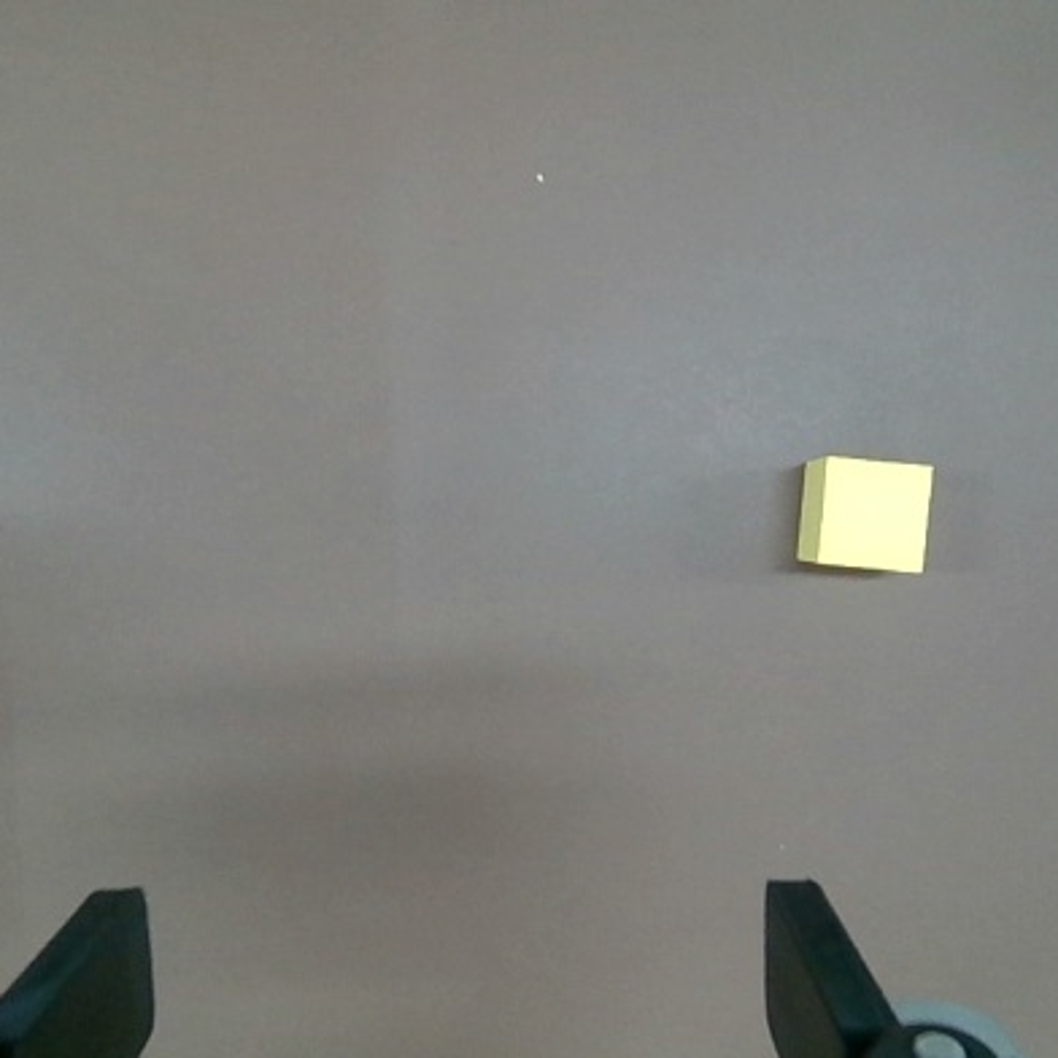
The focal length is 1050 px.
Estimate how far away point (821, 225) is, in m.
0.655
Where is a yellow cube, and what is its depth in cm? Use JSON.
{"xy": [865, 506], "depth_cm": 59.9}
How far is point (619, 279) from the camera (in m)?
0.662
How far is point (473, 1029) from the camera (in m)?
0.674
